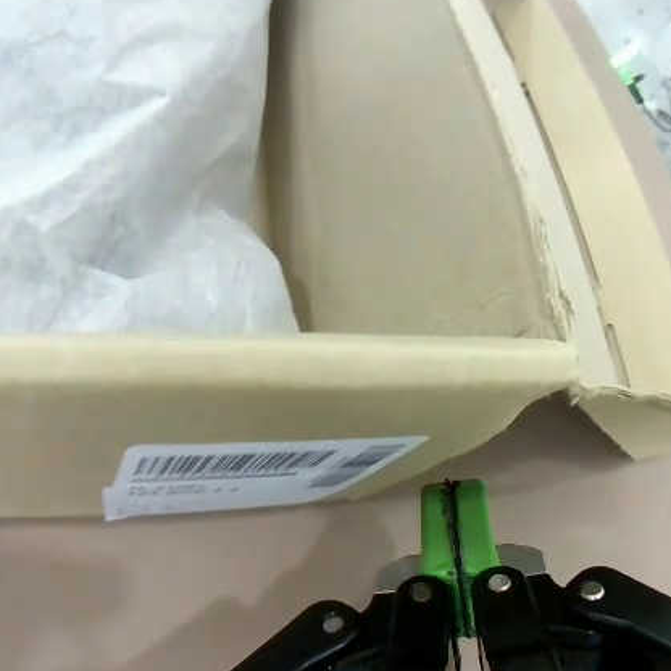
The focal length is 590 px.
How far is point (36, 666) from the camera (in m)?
0.13
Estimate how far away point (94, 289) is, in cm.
10.4
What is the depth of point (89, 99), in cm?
10.8
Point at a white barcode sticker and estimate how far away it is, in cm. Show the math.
Position in the image: (233, 476)
Edges: (113, 483), (394, 460)
Size in the image = sqrt((394 - 113)**2 + (483 - 460)**2) = 282 px
Physical size ~ 5.1 cm
Distance = focal length * physical size / size in the image = 590 * 5.1 / 282 = 10.7 cm
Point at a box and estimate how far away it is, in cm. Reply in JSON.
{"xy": [462, 223], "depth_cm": 11.4}
